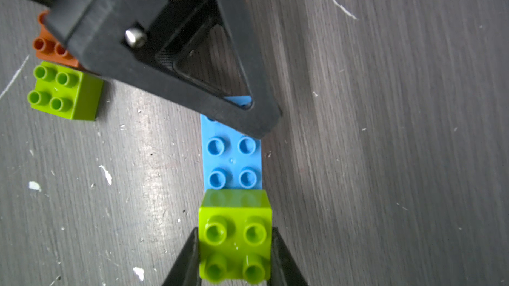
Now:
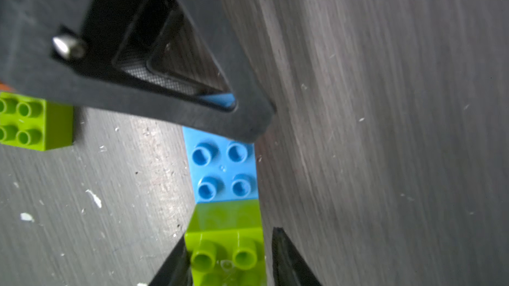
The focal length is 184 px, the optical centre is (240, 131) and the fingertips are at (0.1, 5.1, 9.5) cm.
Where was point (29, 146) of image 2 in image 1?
[58, 113]
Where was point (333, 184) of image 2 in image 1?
[334, 186]
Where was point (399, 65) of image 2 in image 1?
[399, 86]
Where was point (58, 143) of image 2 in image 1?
[84, 115]
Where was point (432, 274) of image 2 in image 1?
out of view
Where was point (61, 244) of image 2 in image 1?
[63, 218]
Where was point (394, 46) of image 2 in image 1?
[395, 69]
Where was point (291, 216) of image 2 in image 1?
[293, 213]
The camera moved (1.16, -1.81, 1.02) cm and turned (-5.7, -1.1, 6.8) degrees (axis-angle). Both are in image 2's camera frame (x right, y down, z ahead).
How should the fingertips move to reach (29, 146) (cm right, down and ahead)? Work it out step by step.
Match in image 1: (58, 113)
Lens distortion: small
Without the rotation = (58, 113) rotated by (5.7, 1.1, -6.8) degrees = (61, 116)
Shift in x = 61 - 29 = 32 px
Pixels from centre = 61 - 240 = -179 px
Depth = (focal length · move right - pixels from centre · move ahead) / shift = (184 · 1.16 - (-179) · 1.02) / 32 = (213.44 - (-182.58)) / 32 = 396.02 / 32 = 12.4 cm
Right of the camera = (x - centre x) · depth / focal length = (29 - 240) · 12.4 / 184 = -14.2 cm
Down from the camera = (y - centre y) · depth / focal length = (146 - 131) · 12.4 / 184 = 1.0 cm
Offset = (right, down, depth) - fingertips = (-14.2, 1.0, 12.4) - (0.1, 5.1, 9.5) = (-14.3, -4.1, 2.9) cm
Would the fingertips close on that exact spot? no
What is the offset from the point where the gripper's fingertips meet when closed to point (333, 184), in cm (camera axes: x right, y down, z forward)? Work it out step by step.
Match in image 1: (334, 186)
Lens distortion: small
Without the rotation = (334, 186) rotated by (5.7, 1.1, -6.8) degrees = (341, 156)
Shift in y = 156 - 184 = -28 px
Pixels from centre = 156 - 131 = 25 px
Depth = (focal length · move down - pixels from centre · move ahead) / shift = (184 · (-1.81) - 25 · 1.02) / (-28) = (-333.04 - 25.5) / (-28) = -358.54 / (-28) = 12.8 cm
Right of the camera ≈ 6.5 cm
Down from the camera ≈ 3.4 cm
Offset = (right, down, depth) - fingertips = (6.5, 3.4, 12.8) - (0.1, 5.1, 9.5) = (6.4, -1.7, 3.3) cm
Would the fingertips close on that exact spot? no
